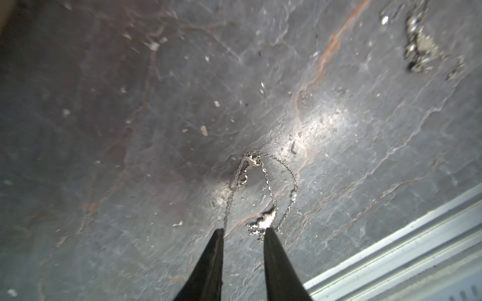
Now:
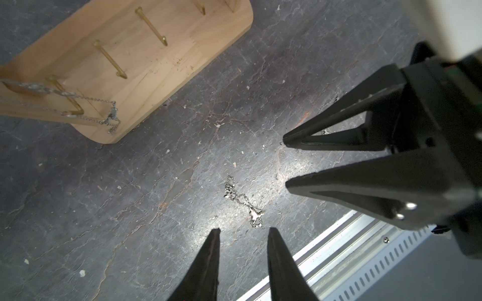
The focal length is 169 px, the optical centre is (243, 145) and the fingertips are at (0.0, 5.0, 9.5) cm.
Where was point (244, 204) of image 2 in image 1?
[232, 200]
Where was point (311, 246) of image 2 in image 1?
[356, 259]
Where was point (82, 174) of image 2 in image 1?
out of view
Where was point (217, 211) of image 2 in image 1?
[184, 213]
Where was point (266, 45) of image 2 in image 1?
out of view
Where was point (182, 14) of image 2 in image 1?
out of view
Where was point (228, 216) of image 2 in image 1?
[206, 220]
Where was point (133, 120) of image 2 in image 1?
out of view
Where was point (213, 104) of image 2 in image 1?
out of view
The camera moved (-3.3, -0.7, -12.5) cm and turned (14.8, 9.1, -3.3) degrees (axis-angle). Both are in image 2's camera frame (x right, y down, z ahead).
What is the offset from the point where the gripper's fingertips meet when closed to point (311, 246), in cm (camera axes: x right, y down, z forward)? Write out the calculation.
In image 1: (356, 259)
Lens distortion: small
Corrected for the turn = (356, 259) rotated by (-14.8, -9.1, 3.3) degrees = (334, 328)
Shift in y = 328 - 246 = 82 px
Pixels from centre = 328 - 145 = 183 px
Depth = (focal length · move down - pixels from centre · move ahead) / shift = (169 · (-0.7) - 183 · (-12.5)) / 82 = (-118.3 - (-2287.5)) / 82 = 2169.2 / 82 = 26.5 cm
Right of the camera ≈ 10.8 cm
Down from the camera ≈ 14.8 cm
From the fingertips = (right, down, depth) - fingertips = (10.8, 14.8, 26.5) - (0.0, 5.0, 9.5) = (10.8, 9.8, 17.0) cm
Would closing now pinch that exact spot? no
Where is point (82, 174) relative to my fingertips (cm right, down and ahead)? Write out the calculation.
In image 1: out of view, so can't triangulate
Depth ≈ 20.1 cm
Right of the camera ≈ -19.2 cm
Down from the camera ≈ 3.2 cm
From the fingertips = (right, down, depth) - fingertips = (-19.2, 3.2, 20.1) - (0.0, 5.0, 9.5) = (-19.2, -1.8, 10.6) cm
Would closing now pinch that exact spot? no
